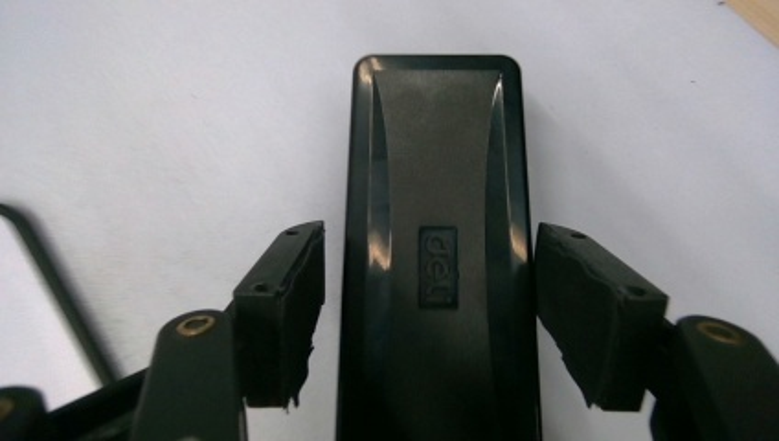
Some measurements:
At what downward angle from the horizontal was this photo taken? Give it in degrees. roughly 76 degrees
